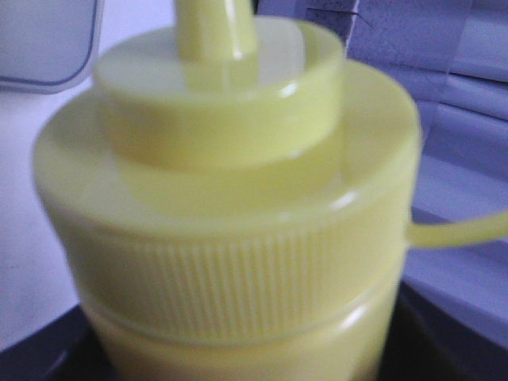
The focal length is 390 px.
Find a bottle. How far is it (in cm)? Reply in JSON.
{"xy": [226, 182], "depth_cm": 5.8}
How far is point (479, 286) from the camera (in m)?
0.860
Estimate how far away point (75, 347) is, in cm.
6.5
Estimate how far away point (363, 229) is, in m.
0.069
